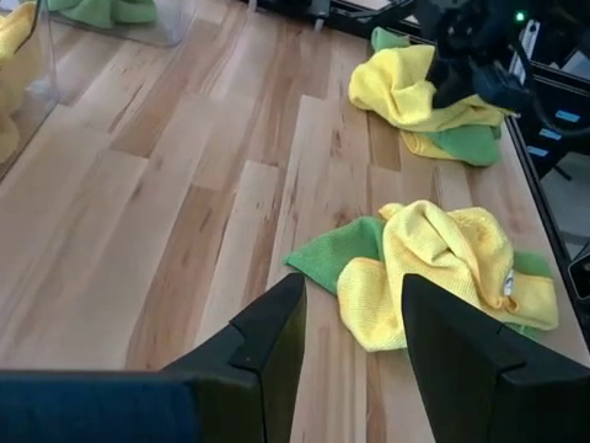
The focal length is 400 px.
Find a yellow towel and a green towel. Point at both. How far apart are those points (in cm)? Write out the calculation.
Yellow towel: at (391, 91), depth ≈ 49.7 cm
Green towel: at (468, 142), depth ≈ 50.8 cm
Difference in the image plane ≈ 11.8 cm
Depth difference = 50.8 − 49.7 = 1.1 cm
Straight-line distance = √(difference in the image plane² + depth difference²) = √(11.8² + 1.1²) = 11.9 cm
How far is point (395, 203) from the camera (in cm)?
40.6
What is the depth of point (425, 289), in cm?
9.2
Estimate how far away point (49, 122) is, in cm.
37.9
